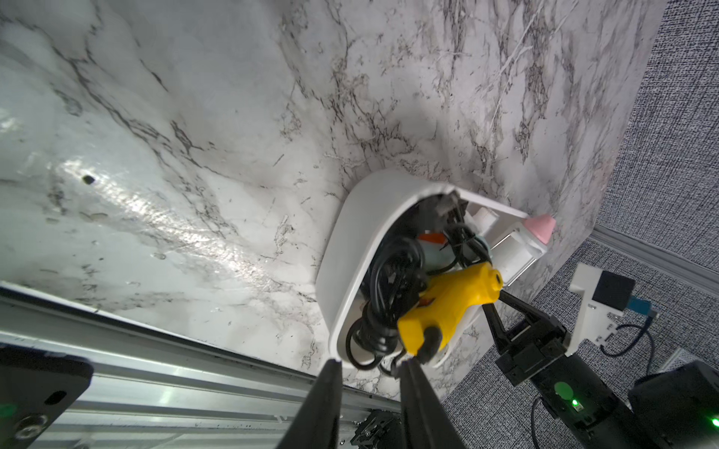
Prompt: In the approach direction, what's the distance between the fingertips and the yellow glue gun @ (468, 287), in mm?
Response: 77

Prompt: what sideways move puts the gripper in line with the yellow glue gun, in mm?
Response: 70 to the right

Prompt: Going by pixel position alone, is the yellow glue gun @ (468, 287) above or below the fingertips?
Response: above

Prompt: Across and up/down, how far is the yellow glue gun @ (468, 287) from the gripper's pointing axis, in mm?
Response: 70 to the right / 25 down

